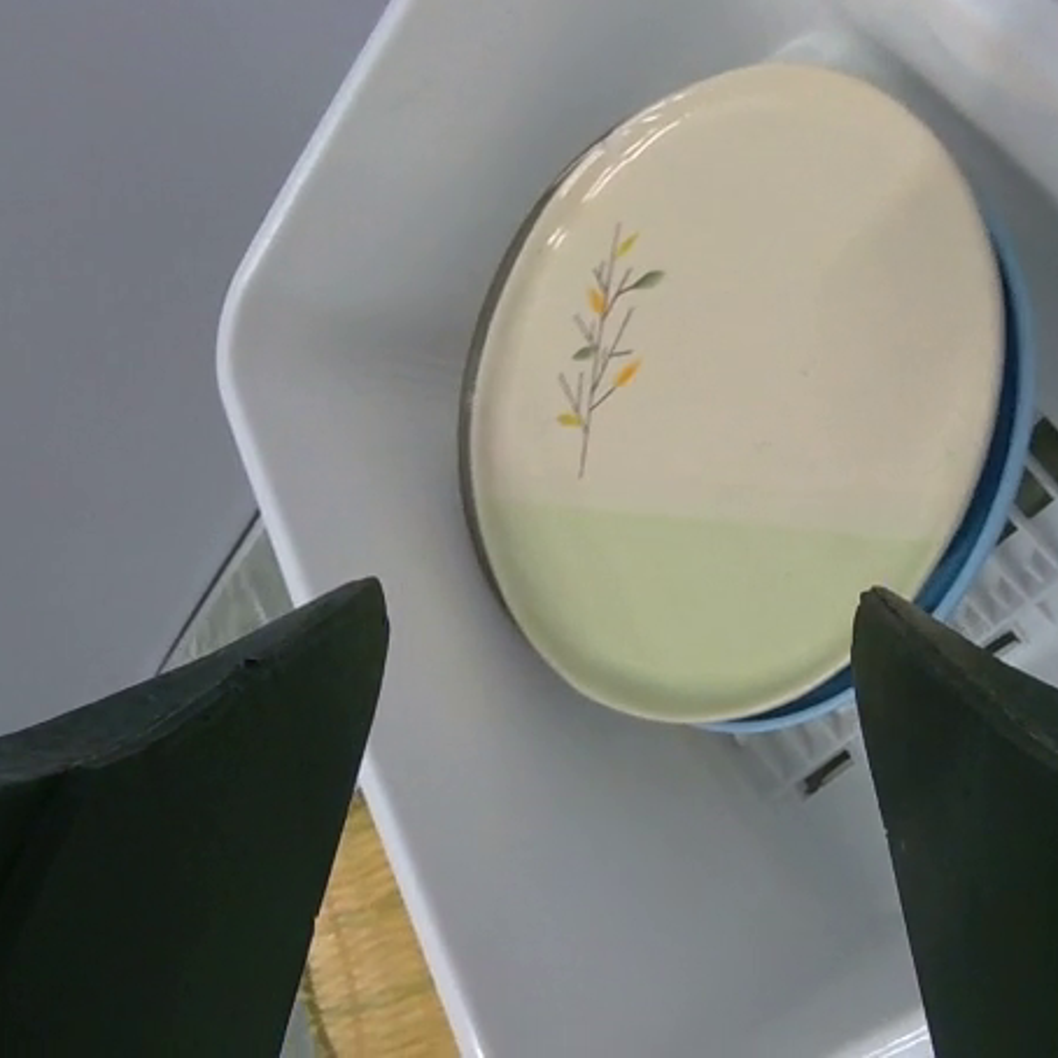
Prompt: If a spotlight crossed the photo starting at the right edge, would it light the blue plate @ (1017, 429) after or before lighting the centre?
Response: Before.

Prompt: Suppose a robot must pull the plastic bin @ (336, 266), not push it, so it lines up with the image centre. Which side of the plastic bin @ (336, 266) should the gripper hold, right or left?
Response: Right.

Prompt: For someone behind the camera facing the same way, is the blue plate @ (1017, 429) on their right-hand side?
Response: Yes.

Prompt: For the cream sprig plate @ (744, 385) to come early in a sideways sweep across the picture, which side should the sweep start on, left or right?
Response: Right.

